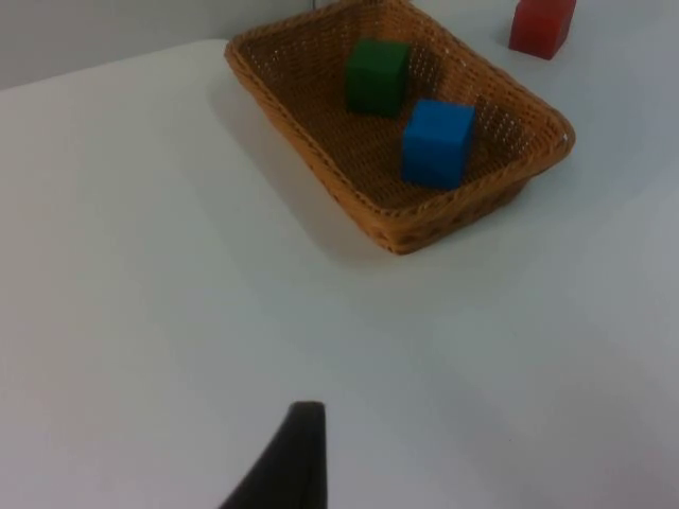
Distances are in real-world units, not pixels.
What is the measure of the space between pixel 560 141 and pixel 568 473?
0.812ft

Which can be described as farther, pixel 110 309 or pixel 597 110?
pixel 597 110

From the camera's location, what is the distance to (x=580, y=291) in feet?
1.624

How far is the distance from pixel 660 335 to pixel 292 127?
0.318 meters

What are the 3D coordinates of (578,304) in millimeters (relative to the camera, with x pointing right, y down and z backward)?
(174, 28, -486)

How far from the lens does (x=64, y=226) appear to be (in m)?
0.547

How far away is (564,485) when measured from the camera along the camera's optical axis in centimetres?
39.9

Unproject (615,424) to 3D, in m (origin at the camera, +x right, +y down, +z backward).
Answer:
(0.175, 0.102, -0.423)

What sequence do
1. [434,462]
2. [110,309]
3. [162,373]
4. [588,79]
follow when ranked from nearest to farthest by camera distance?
[434,462] < [162,373] < [110,309] < [588,79]

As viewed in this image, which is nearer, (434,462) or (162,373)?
(434,462)

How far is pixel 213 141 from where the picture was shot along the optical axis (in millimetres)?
617

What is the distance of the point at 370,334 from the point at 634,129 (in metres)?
0.342

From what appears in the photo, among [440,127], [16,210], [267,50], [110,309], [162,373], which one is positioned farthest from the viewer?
[267,50]

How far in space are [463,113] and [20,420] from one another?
398 millimetres

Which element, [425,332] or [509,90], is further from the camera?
[509,90]

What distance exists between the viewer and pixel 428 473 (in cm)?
40.5

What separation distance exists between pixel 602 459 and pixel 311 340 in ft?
0.673

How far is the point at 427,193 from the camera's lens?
21.75 inches

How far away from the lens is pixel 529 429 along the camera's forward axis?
422 mm

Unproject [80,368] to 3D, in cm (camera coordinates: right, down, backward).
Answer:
(-18.4, 7.1, -45.7)

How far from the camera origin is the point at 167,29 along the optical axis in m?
0.705

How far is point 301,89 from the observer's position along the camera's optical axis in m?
0.651

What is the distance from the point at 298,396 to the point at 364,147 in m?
0.253
